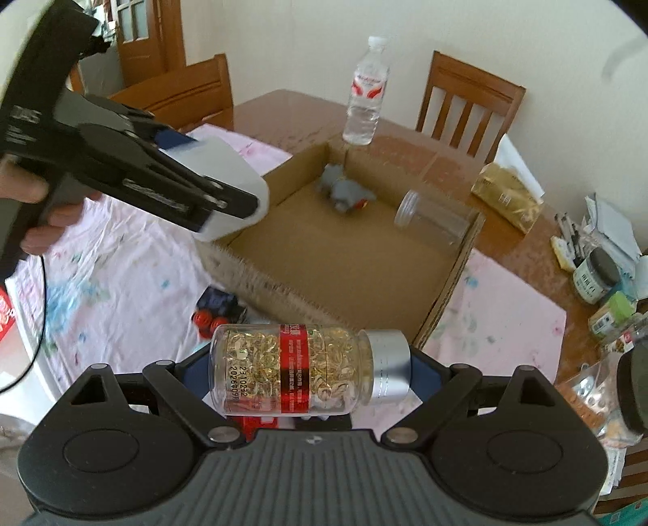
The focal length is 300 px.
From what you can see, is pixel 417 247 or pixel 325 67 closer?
pixel 417 247

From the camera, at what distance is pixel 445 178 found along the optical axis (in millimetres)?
509

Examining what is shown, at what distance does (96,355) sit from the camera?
0.271 meters

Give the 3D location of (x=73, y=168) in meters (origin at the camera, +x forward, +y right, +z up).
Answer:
(0.099, -0.111, 0.051)

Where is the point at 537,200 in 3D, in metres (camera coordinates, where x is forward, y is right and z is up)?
(0.395, 0.379, 0.132)

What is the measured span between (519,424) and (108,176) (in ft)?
0.555

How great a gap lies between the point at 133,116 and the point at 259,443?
0.228 meters

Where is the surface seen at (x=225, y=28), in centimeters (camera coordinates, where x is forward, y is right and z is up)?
(126.3, -51.9, 146.8)

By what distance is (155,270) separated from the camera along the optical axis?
0.346m

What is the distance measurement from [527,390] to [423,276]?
11.27 inches

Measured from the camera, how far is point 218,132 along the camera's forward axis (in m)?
0.546

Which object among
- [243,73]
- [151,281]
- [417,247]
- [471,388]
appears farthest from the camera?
[243,73]

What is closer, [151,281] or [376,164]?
[151,281]

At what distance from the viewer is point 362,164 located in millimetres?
406

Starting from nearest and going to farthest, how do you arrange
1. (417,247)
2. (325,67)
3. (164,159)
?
(164,159), (417,247), (325,67)

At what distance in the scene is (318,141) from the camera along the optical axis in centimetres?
54.9

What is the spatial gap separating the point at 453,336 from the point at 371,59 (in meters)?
0.459

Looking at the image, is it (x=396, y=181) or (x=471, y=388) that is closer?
(x=471, y=388)

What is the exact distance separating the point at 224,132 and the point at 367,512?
2.096 ft

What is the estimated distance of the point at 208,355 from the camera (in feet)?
0.384

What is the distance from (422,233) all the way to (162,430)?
38.3cm

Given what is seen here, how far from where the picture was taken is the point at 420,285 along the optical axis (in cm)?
33.7

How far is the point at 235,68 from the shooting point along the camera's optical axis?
1.458m
